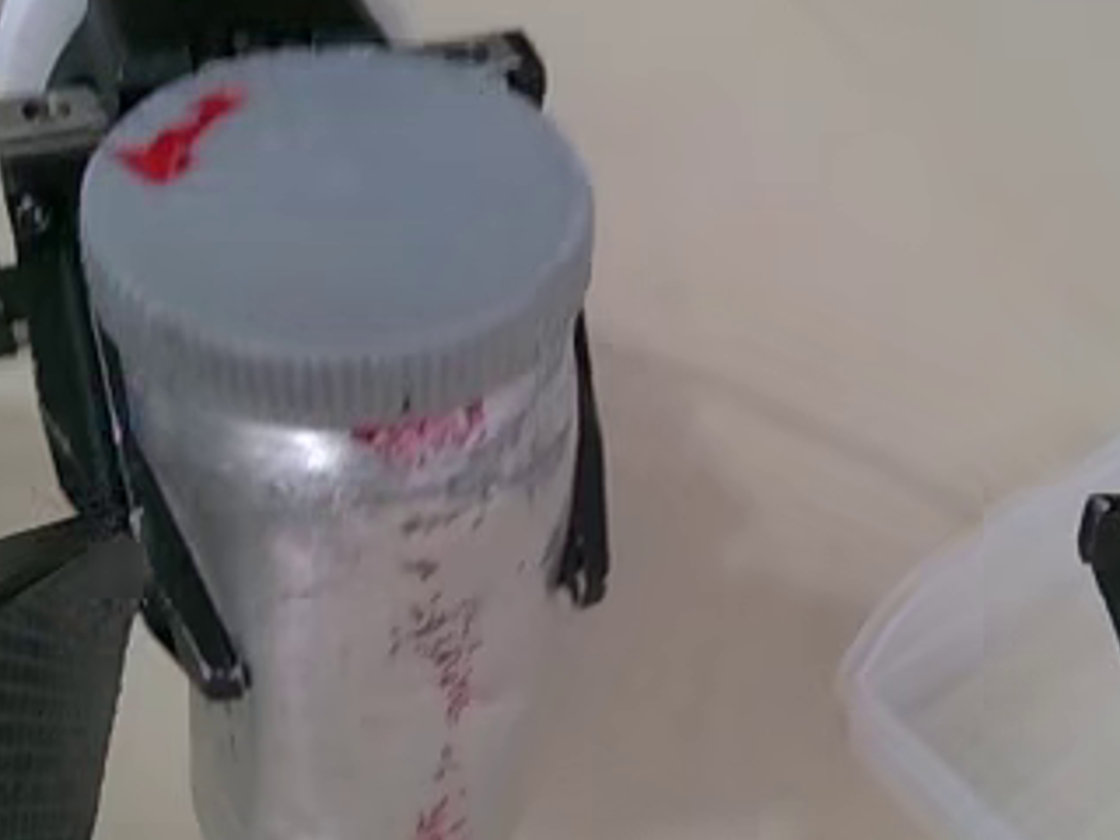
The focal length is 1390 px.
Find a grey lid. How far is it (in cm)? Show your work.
Position in the image: (330, 236)
Edges: (85, 238), (593, 238)
Span in the image = 593 − 85 = 508 px
Physical span ≈ 4.7 cm
Depth = focal length × physical span / span in the image = 1390 × 4.7 / 508 = 12.9 cm
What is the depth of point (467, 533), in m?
0.136
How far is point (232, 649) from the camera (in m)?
0.148
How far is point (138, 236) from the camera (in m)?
0.127
